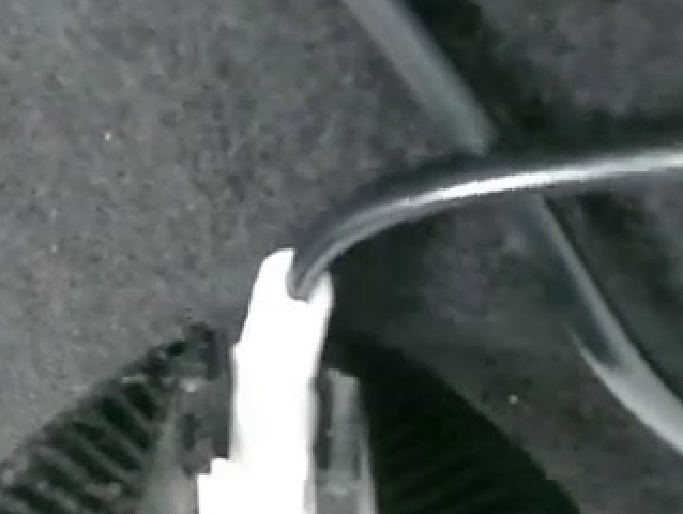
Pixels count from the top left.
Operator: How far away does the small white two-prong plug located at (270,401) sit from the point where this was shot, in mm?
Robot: 118 millimeters.
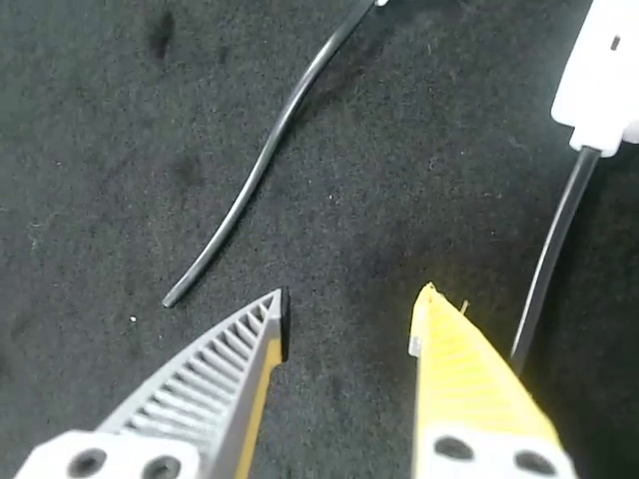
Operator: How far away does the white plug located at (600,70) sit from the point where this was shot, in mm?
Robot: 123 millimeters.
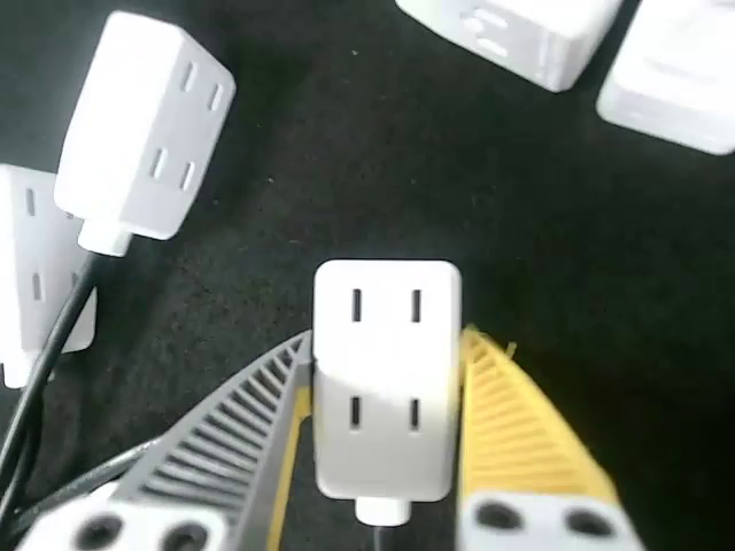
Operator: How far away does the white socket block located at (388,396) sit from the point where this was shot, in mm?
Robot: 105 millimeters.
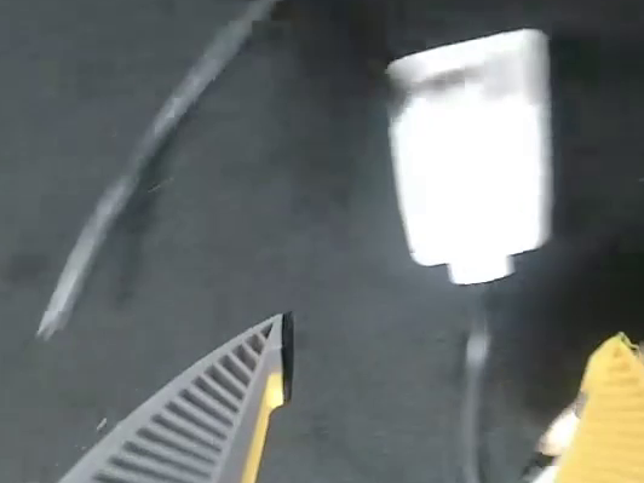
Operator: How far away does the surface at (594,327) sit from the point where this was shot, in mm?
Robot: 153 millimeters.
